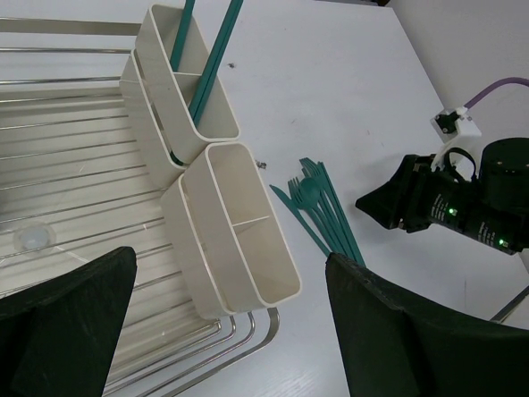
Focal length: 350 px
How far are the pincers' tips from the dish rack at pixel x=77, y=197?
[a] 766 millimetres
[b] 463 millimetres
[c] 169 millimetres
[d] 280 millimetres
[d] 280 millimetres
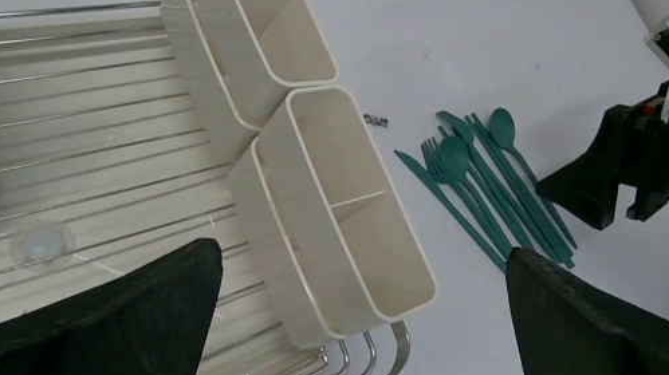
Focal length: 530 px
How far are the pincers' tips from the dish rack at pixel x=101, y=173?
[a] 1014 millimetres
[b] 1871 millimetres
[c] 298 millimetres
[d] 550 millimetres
[c] 298 millimetres
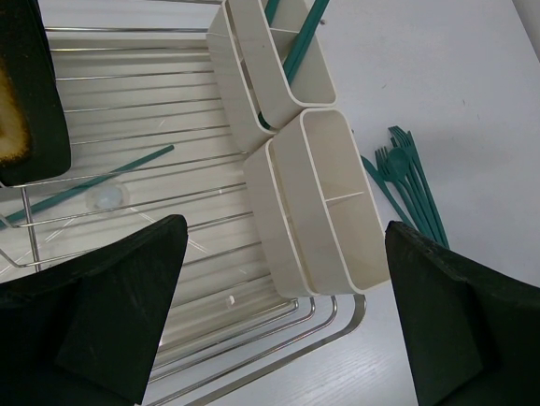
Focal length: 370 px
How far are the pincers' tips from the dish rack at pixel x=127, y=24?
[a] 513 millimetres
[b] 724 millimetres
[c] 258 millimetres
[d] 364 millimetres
[d] 364 millimetres
